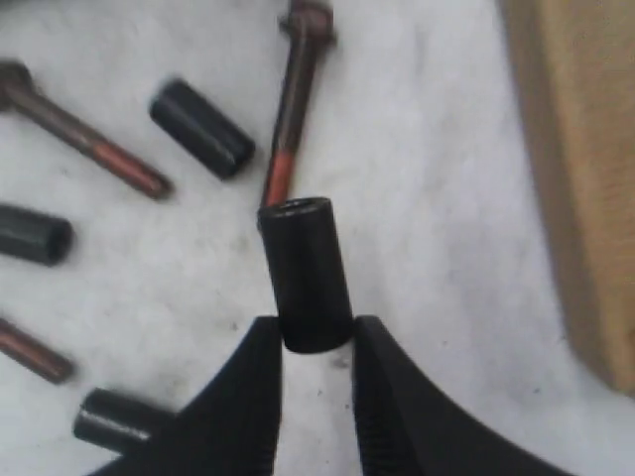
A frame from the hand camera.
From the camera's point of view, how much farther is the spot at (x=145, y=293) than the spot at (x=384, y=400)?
10.7 centimetres
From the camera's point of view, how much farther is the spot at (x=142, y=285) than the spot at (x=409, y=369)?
9.9 centimetres
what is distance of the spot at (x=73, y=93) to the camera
18.6 centimetres
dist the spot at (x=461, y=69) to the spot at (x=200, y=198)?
10.7 centimetres
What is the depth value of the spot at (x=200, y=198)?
18.6 centimetres
